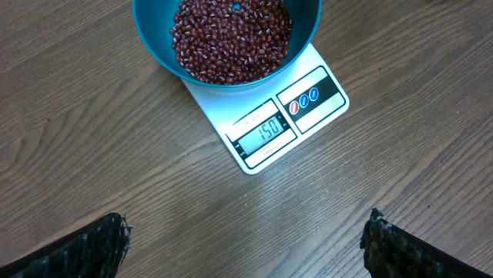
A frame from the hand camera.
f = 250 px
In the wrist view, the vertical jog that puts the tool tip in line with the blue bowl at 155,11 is 8 centimeters up.
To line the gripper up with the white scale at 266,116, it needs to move 2 centimeters right.
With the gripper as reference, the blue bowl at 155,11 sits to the left.
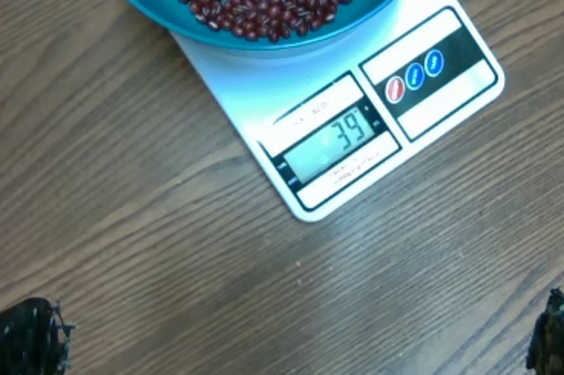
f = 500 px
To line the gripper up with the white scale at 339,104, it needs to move 2 centimeters right.
